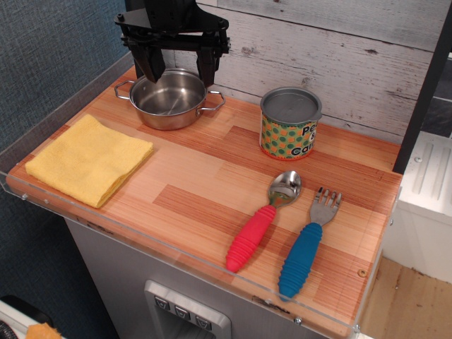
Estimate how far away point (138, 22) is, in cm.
37.5
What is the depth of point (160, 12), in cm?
35.1
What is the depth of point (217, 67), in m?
0.419
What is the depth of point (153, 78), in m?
0.421
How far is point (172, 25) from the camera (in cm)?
35.9
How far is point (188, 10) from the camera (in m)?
0.372
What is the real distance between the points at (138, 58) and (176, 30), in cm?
5.4
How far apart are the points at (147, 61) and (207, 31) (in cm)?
7.1
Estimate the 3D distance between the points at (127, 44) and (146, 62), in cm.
2.4
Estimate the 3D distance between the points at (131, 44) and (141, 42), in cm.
0.9
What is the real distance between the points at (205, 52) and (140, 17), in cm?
6.6
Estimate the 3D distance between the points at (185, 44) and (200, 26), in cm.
2.7
